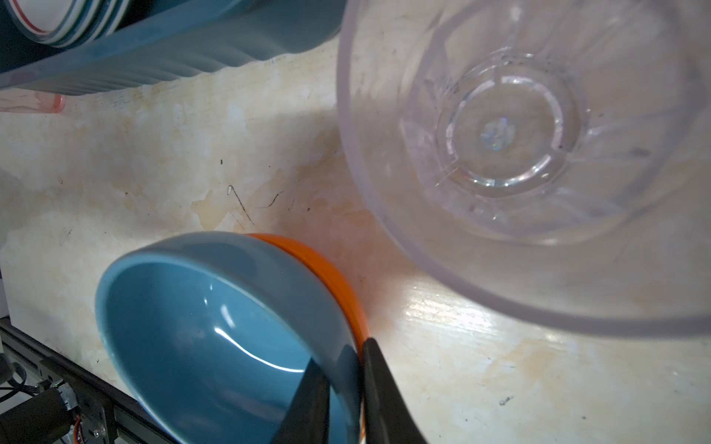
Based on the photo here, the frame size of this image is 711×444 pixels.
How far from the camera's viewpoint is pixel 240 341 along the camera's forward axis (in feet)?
0.45

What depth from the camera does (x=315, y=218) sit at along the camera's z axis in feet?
0.54

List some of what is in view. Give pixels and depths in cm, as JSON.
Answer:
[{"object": "blue bowl", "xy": [200, 326], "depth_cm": 13.5}]

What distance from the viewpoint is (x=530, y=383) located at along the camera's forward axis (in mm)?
125

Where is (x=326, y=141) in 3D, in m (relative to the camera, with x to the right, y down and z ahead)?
(-0.012, -0.040, 0.154)

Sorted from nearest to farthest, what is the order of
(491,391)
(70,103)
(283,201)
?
(491,391) → (283,201) → (70,103)

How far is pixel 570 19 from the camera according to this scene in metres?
0.10

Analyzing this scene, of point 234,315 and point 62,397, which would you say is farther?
point 62,397

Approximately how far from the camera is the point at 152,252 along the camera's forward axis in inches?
3.47

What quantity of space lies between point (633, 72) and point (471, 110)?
57 millimetres

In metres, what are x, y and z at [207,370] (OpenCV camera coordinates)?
(-0.075, 0.082, 0.136)

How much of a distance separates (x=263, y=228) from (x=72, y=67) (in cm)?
12.7

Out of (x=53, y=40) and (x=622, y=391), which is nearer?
(x=622, y=391)

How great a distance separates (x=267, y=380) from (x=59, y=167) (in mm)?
376

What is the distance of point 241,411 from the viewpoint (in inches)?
5.34

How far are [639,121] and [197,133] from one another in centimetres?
25.5

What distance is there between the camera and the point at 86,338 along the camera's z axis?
332mm

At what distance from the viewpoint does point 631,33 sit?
9.6cm
